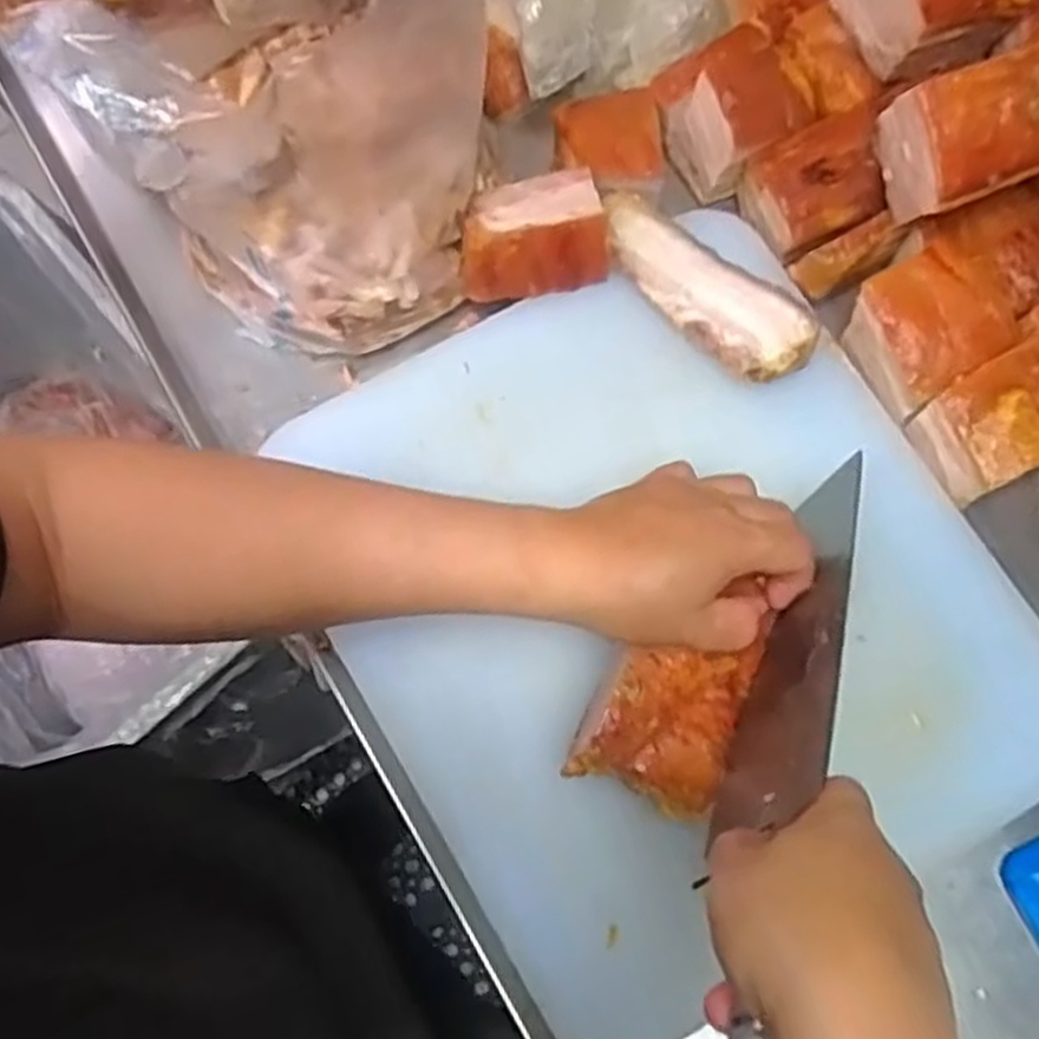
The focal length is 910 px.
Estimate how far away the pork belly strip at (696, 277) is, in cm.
52.9
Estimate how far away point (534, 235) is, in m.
0.51
